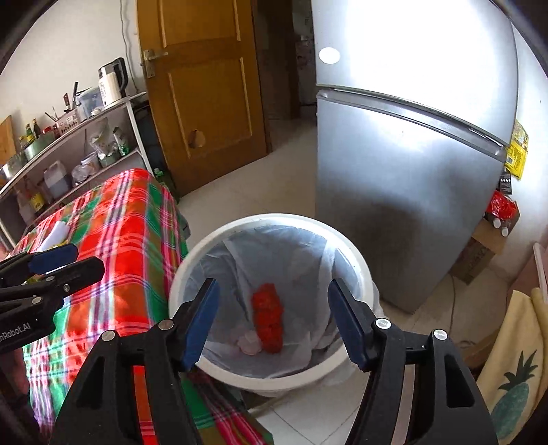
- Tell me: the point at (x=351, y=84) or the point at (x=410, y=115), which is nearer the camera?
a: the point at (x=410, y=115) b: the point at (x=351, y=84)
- a
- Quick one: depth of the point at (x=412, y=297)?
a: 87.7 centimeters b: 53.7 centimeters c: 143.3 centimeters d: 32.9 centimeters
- b
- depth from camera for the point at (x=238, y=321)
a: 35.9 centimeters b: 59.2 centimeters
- a
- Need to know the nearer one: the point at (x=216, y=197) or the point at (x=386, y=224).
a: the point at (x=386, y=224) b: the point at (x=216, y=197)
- a
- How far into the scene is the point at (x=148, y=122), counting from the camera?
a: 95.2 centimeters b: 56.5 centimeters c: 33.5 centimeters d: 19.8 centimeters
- a
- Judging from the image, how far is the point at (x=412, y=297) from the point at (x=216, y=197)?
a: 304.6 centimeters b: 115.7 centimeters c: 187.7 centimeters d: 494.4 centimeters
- b
